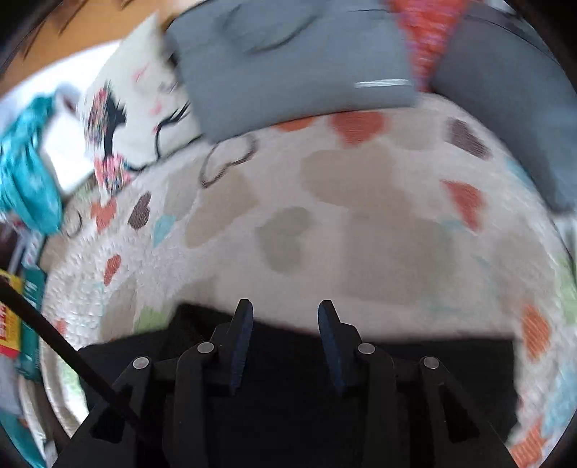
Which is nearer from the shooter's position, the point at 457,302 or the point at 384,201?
the point at 457,302

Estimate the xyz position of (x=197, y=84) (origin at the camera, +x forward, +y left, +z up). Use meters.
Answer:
(0.284, 0.151, 0.280)

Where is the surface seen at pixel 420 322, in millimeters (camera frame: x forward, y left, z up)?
(154, -113, -63)

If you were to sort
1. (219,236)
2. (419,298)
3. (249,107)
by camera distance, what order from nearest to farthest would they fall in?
(419,298), (219,236), (249,107)

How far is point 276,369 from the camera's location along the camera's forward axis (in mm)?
161

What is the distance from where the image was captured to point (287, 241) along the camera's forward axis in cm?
22.2

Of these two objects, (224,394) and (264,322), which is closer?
(224,394)

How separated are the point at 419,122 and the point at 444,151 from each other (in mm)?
64

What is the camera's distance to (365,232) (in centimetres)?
20.4

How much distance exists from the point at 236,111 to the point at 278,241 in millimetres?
248

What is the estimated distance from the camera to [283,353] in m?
0.167

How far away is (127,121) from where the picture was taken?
30.7cm

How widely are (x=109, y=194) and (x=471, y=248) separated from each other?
0.685m

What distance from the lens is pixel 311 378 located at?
15.1cm

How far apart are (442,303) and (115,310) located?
440 mm

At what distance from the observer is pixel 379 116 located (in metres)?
0.267

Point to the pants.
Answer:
(481, 378)

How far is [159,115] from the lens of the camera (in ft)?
1.037
